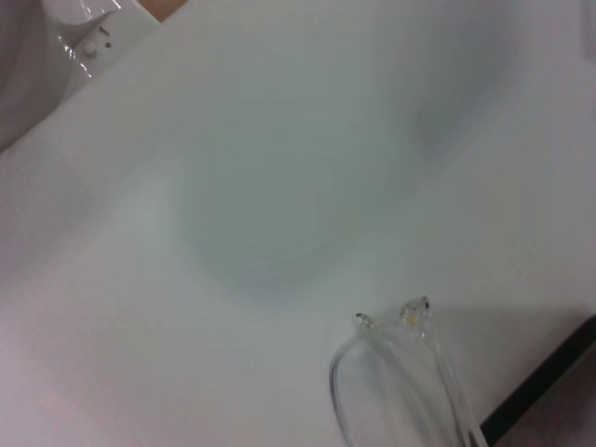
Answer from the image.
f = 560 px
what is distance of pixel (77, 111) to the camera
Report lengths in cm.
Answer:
The depth is 20.6 centimeters.
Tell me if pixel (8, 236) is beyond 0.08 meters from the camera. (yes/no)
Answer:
Yes
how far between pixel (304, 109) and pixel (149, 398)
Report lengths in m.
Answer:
Approximately 0.123 meters.
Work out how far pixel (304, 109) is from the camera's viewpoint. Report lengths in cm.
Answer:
Estimated at 22.3 centimeters.
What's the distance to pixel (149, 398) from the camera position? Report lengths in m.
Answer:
0.205 meters.
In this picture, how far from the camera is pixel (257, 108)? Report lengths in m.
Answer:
I'd estimate 0.219 meters.
